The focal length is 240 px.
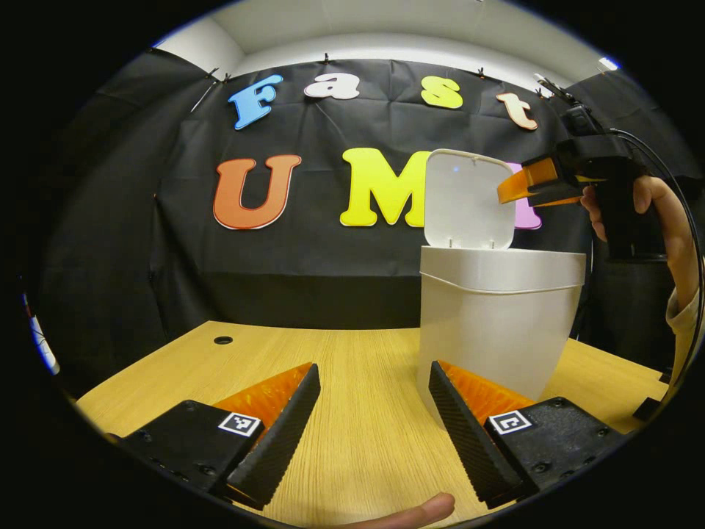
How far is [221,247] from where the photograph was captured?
2.031 feet

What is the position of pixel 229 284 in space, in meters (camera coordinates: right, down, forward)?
(-0.362, 0.064, 0.620)

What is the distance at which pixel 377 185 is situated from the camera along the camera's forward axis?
2.154 ft

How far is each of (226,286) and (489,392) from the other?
690 mm

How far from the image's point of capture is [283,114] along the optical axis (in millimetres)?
647

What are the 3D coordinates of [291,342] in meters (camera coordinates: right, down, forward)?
(-0.147, 0.203, 0.510)

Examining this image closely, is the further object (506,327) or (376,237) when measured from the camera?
(376,237)

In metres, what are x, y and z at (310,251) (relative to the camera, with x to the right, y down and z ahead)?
(-0.117, -0.040, 0.641)

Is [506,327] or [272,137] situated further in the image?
[272,137]

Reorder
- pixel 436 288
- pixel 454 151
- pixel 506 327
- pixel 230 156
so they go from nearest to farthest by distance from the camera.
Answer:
pixel 506 327 → pixel 436 288 → pixel 454 151 → pixel 230 156

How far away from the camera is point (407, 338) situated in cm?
54.4

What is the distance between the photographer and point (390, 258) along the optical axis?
25.79 inches

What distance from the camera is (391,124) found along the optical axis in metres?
0.67

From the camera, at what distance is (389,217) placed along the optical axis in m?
0.66

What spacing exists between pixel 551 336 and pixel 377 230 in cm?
54.0

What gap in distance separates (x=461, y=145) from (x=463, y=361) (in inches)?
33.21

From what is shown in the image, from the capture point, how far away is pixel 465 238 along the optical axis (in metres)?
0.35

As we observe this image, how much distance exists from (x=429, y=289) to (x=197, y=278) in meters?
0.67

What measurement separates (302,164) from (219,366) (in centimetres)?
64.3

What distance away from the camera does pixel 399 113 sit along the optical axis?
67.3 centimetres

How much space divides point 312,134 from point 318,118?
86 mm

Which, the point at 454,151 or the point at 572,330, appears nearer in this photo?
the point at 454,151

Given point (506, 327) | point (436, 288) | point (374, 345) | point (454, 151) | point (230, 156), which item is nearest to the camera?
point (506, 327)
